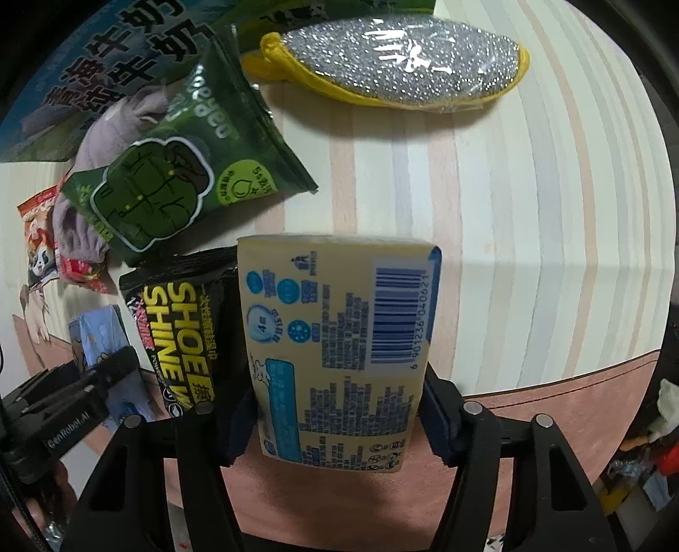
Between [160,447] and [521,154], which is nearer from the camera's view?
[160,447]

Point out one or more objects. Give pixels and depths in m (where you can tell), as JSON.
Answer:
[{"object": "green pouch", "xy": [169, 178]}, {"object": "barcode", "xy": [397, 316], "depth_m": 0.074}, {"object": "striped cloth", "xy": [530, 212], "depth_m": 0.096}]

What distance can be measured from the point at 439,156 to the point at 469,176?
15mm

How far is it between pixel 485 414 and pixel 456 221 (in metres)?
0.076

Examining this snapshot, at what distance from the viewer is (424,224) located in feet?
0.335

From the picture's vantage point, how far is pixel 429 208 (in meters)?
0.100

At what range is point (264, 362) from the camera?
0.283 feet

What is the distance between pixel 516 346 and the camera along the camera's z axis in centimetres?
11.1

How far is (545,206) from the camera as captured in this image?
0.094 m

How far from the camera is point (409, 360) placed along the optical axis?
79 mm

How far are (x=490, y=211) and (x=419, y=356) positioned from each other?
0.232 feet

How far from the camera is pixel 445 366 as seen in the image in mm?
116

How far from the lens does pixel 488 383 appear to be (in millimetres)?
117

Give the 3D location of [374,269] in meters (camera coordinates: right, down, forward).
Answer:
(0.010, -0.005, 0.070)

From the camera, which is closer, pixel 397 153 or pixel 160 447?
pixel 160 447

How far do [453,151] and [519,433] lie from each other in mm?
111

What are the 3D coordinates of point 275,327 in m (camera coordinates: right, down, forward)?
(-0.019, 0.012, 0.080)
